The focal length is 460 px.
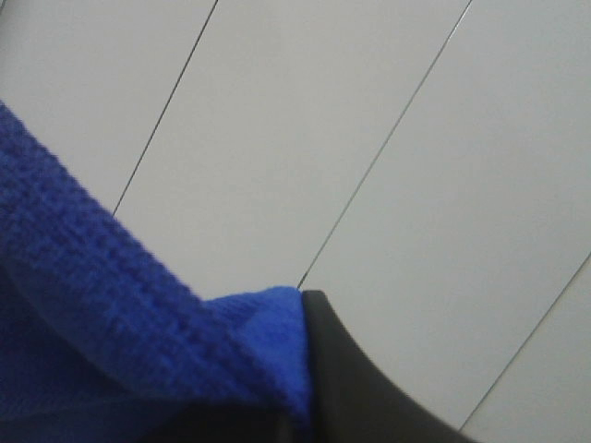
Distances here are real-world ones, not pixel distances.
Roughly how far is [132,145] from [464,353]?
65.6 centimetres

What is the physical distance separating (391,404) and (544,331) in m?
0.737

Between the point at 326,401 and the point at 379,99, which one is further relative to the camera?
the point at 379,99

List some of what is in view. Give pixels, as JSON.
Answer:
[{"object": "towel", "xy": [110, 314]}]

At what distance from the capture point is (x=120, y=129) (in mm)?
823

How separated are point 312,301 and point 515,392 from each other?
750 millimetres

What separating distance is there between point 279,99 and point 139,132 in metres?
0.264

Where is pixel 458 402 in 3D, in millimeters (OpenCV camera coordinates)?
(260, 316, 746)

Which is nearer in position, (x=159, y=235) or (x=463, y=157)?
(x=463, y=157)

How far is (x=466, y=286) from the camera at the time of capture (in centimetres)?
70.7

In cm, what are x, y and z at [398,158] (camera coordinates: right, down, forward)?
(15.5, -7.2, 69.8)

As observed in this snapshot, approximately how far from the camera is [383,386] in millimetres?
75

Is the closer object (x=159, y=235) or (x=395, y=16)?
(x=395, y=16)

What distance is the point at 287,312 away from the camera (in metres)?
0.103

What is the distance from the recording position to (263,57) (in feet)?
2.388

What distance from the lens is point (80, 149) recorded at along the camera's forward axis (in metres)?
0.863

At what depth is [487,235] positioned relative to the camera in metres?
0.687

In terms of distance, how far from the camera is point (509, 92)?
64.7 cm
